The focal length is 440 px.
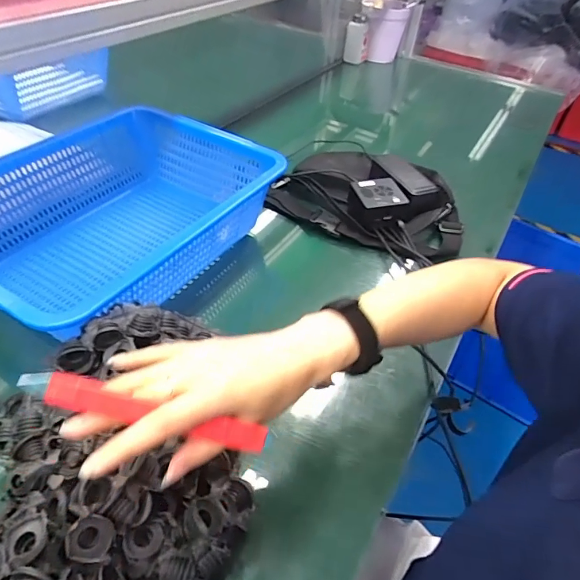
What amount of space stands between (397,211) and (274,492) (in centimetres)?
43.5

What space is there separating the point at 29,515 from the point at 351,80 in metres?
1.31

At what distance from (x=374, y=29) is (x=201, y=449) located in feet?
4.07

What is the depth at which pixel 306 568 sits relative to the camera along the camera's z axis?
0.38 m

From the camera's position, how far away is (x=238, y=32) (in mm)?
1386

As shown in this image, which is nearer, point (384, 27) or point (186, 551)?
point (186, 551)

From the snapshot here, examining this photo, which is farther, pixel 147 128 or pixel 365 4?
pixel 365 4

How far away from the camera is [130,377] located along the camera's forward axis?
0.29 metres

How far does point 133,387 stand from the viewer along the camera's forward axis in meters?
0.28

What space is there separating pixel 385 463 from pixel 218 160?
1.590 ft

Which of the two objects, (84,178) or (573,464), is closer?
(573,464)

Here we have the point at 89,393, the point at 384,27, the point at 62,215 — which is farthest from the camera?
the point at 384,27

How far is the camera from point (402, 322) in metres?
0.35

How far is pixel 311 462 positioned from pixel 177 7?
0.56m

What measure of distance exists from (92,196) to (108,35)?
0.857 ft

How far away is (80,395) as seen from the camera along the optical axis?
26.2 centimetres

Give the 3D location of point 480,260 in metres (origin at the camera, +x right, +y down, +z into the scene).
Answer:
(0.184, -0.029, 0.418)

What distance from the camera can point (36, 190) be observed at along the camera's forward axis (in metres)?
0.61

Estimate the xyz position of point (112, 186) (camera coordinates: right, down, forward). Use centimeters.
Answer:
(-28.7, -16.8, 70.5)

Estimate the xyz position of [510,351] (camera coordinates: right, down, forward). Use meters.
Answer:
(0.178, 0.050, 0.351)

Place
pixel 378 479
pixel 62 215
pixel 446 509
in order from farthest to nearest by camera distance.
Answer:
pixel 62 215 → pixel 446 509 → pixel 378 479

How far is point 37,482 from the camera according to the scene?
13.30 inches

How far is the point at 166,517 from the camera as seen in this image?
0.34 m
